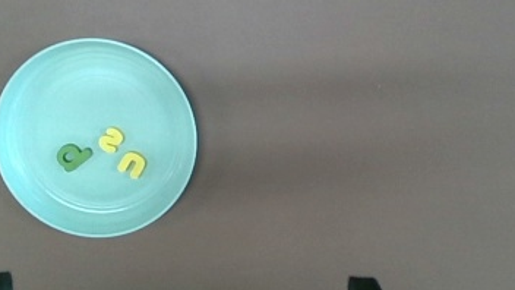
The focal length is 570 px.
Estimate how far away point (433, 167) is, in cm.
57.3
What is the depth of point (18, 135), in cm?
56.4
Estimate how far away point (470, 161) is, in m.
0.572
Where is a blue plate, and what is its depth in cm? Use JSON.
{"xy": [94, 129], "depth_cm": 56.8}
